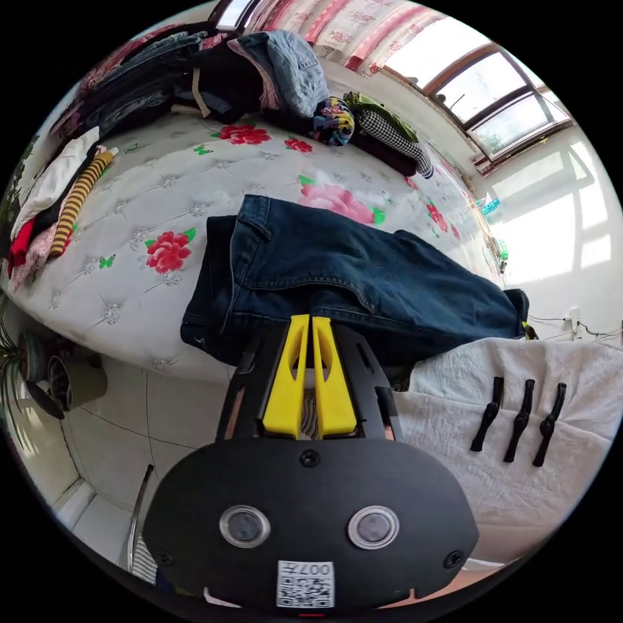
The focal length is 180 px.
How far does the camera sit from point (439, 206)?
1.959 ft

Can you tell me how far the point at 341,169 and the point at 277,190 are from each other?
8.83 inches

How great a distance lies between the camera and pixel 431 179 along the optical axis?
2.173 feet

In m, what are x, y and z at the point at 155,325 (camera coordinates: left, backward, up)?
(0.211, -0.190, -0.011)

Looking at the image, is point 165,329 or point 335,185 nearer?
point 165,329

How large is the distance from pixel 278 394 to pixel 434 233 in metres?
0.68

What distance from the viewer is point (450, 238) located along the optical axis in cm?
55.8

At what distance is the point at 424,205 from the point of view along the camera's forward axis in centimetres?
52.7

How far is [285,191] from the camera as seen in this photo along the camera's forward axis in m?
0.31

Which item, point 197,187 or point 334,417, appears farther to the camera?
point 197,187

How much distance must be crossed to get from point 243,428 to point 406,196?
70.2 cm

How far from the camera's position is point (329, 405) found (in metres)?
0.07

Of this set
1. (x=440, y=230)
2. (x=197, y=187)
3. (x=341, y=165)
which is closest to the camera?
(x=197, y=187)

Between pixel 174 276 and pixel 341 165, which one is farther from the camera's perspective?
pixel 341 165

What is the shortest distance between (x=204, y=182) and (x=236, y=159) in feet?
0.33

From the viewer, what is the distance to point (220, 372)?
0.712ft

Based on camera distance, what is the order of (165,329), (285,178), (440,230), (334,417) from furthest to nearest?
(440,230), (285,178), (165,329), (334,417)

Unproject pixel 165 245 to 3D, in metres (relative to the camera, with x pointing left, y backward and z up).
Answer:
(0.225, -0.211, 0.108)

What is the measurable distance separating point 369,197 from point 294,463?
1.708 ft

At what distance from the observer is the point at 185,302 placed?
21.0cm

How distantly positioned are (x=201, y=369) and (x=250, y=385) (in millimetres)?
190

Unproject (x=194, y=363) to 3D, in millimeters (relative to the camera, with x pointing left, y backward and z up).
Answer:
(158, -209, -61)

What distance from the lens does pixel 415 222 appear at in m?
0.46
